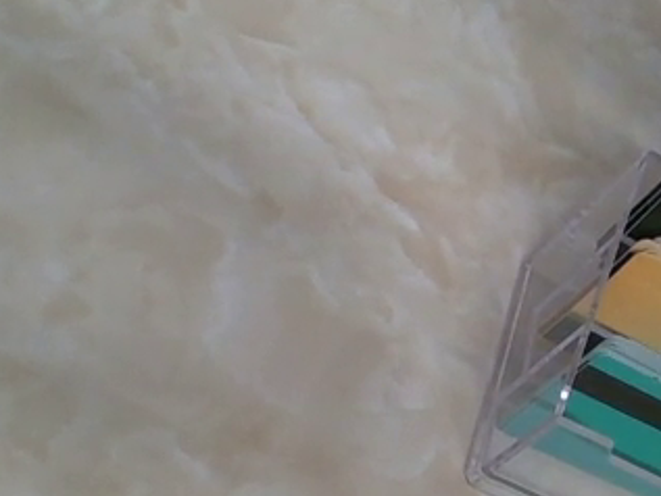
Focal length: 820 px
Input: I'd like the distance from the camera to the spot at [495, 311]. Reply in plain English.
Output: Roughly 315mm.
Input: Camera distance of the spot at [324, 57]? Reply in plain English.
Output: Estimated at 329mm.
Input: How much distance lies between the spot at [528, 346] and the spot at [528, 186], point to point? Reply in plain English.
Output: approx 81mm
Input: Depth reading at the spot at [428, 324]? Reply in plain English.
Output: 302mm or so.
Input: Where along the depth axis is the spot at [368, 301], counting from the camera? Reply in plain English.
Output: Roughly 296mm.
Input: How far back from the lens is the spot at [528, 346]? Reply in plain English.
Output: Estimated at 291mm.
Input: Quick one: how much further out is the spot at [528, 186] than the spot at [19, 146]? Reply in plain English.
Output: 71mm behind.
